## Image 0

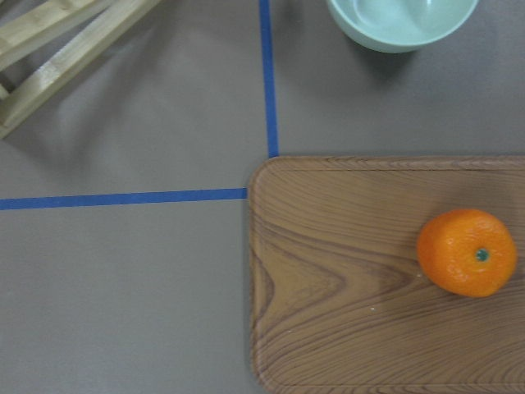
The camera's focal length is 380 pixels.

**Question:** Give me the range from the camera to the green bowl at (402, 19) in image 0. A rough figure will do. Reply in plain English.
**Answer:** About 353 mm.

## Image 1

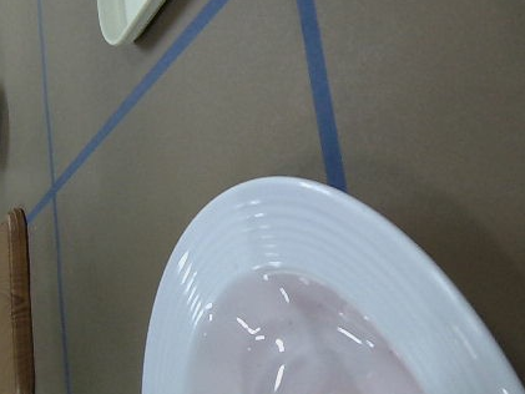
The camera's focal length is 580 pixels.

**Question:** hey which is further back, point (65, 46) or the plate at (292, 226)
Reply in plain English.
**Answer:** Point (65, 46) is the more distant one.

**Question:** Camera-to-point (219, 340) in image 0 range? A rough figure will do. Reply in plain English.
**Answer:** I'd say 347 mm.

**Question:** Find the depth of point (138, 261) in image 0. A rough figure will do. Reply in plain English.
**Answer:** Close to 355 mm.

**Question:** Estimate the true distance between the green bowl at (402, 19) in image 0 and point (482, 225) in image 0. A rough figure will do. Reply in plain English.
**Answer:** It's about 199 mm.

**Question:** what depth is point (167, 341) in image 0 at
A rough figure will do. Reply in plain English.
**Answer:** About 349 mm.

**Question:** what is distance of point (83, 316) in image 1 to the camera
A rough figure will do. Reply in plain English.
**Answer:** The camera is 493 mm from point (83, 316) in image 1.

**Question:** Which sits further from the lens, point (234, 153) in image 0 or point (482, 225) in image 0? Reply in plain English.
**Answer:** It's point (234, 153) in image 0.

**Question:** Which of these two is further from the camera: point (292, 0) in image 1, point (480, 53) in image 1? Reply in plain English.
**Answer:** point (292, 0) in image 1

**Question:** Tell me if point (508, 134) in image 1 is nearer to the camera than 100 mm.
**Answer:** nope

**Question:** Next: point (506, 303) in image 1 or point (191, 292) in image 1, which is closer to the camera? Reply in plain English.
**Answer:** Point (506, 303) in image 1 sits closer.

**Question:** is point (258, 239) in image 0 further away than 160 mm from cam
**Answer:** yep

